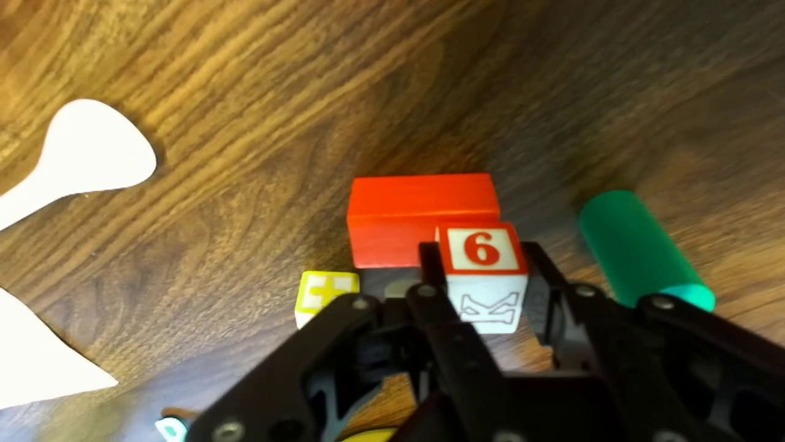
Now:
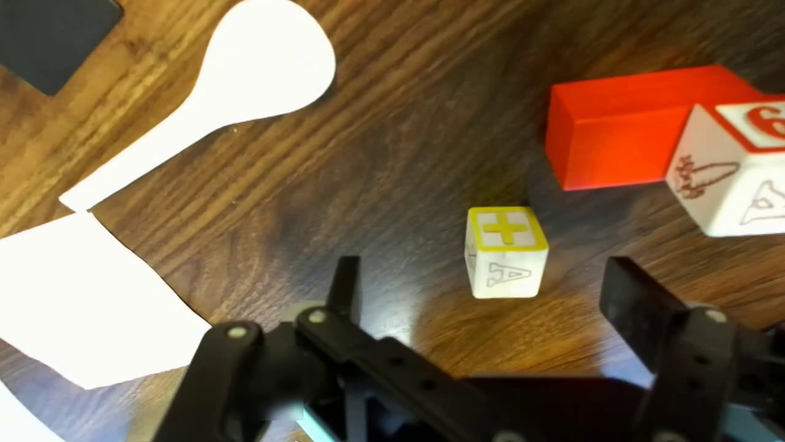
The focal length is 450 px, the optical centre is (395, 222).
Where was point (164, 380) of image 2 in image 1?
[49, 407]
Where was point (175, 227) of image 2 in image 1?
[43, 272]
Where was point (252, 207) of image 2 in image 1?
[111, 259]
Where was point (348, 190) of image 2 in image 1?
[195, 250]
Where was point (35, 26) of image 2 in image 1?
out of view
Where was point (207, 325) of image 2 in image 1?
[83, 359]
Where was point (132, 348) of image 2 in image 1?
[15, 377]
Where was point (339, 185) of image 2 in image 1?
[186, 245]
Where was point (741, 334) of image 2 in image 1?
on the gripper
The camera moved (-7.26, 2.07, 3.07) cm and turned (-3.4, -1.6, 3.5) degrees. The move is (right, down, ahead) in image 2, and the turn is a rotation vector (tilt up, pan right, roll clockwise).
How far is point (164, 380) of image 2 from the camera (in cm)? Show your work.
Match in image 1: (49, 407)
Lens distortion: small
With the camera's turn undone = (49, 407) rotated by (3.4, 1.6, -3.5) degrees = (87, 392)
Disparity in x = 87 - 164 = -77 px
Pixels from centre = 87 - 395 = -308 px
Depth = (focal length * move right - pixels from centre * move ahead) / disparity = (450 * (-7.26) - (-308) * 3.07) / (-77) = (-3267 - (-945.56)) / (-77) = -2321.44 / (-77) = 30.1 cm
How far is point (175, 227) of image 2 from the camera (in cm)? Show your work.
Match in image 1: (43, 272)
Lens distortion: small
With the camera's turn undone = (43, 272) rotated by (3.4, 1.6, -3.5) degrees = (68, 265)
Disparity in x = 68 - 175 = -107 px
Pixels from centre = 68 - 395 = -327 px
Depth = (focal length * move right - pixels from centre * move ahead) / disparity = (450 * (-7.26) - (-327) * 3.07) / (-107) = (-3267 - (-1003.89)) / (-107) = -2263.11 / (-107) = 21.2 cm
